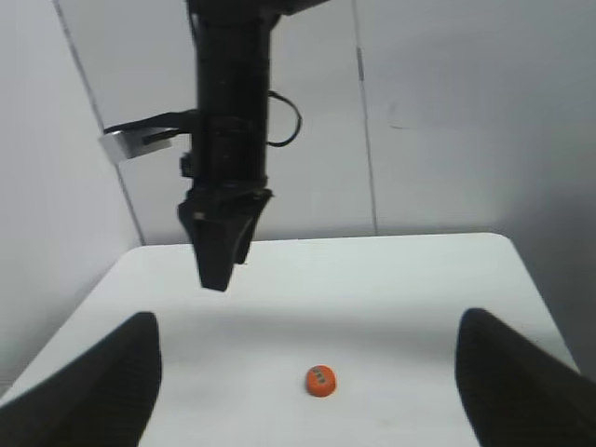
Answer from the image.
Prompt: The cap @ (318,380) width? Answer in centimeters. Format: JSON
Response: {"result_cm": 3.1}

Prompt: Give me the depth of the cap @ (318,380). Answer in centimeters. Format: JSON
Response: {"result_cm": 46.1}

